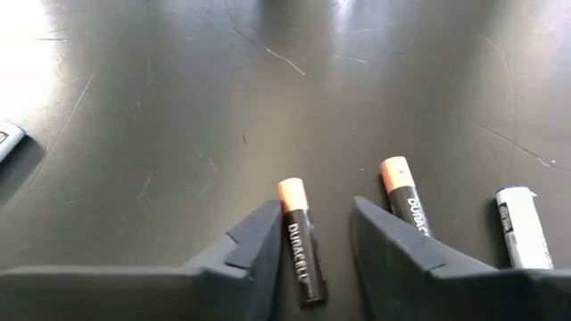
**Length of the dark copper-tipped battery located at (x=299, y=245)?
(a) 3.9cm
(b) 2.2cm
(c) 1.2cm**
a

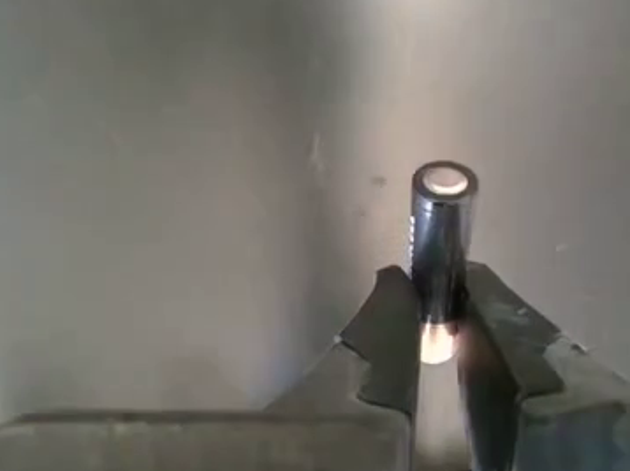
**Length of the dark battery located at (x=442, y=231)?
(a) 5.2cm
(b) 2.3cm
(c) 3.4cm
(d) 1.5cm**
c

